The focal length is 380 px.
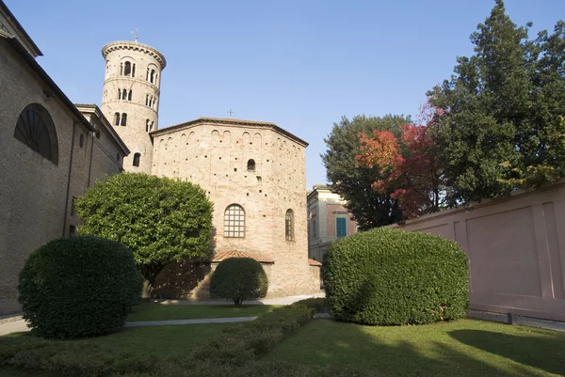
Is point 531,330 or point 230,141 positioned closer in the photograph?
point 531,330

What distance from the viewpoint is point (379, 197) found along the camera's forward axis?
2517cm

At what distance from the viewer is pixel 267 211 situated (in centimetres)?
2538

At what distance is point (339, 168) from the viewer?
2603 centimetres

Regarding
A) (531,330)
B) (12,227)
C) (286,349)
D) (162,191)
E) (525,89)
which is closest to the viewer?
(286,349)

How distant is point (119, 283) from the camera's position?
944cm

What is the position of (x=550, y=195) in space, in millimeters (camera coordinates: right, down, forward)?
(7641, 188, 10906)

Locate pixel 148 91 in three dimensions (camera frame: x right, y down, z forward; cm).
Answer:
(-1455, -1052, 4147)

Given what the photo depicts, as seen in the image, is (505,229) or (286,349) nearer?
(286,349)

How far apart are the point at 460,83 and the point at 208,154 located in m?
16.7

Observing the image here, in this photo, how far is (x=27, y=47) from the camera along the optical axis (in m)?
24.1

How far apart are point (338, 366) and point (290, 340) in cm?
265

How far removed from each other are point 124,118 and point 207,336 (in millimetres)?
35562

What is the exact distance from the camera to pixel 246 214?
82.7ft

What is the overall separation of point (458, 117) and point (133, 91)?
119 ft

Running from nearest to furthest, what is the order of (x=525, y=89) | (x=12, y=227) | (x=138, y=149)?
1. (x=525, y=89)
2. (x=12, y=227)
3. (x=138, y=149)

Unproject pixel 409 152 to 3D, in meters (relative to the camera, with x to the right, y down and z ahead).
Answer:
(5.96, -1.68, 18.00)

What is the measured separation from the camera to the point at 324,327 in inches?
394

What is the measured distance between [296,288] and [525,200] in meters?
17.2

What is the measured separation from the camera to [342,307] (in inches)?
424

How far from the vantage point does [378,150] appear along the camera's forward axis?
19016mm

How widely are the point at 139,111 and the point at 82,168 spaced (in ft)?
65.0

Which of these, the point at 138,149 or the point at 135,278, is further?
the point at 138,149
